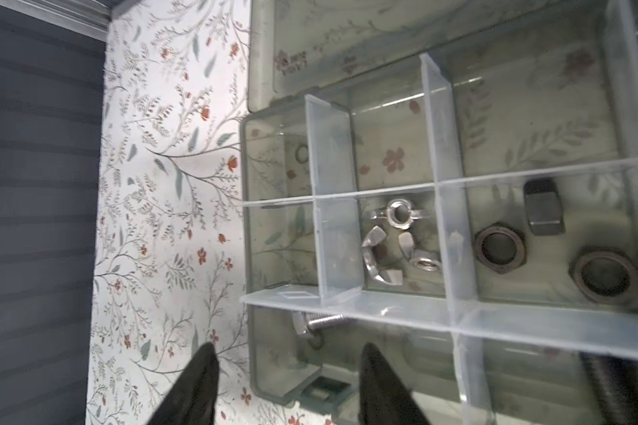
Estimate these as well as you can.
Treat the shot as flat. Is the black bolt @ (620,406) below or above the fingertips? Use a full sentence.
The black bolt @ (620,406) appears below the fingertips in the shot.
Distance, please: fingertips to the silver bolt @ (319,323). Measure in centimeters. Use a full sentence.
The distance separating the silver bolt @ (319,323) from the fingertips is 16.1 cm.
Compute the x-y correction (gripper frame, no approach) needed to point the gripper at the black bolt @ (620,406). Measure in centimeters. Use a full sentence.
The sideways and vertical offset from the gripper's axis to the black bolt @ (620,406) is 14.7 cm right and 6.3 cm down.
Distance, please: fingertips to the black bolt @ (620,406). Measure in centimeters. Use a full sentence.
The distance separating the black bolt @ (620,406) from the fingertips is 16.1 cm.
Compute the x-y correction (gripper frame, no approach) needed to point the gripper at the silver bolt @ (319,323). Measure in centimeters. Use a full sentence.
In the tool frame, pointing the fingers straight at the silver bolt @ (319,323) calls for a shift of 2.5 cm right and 11.6 cm down.
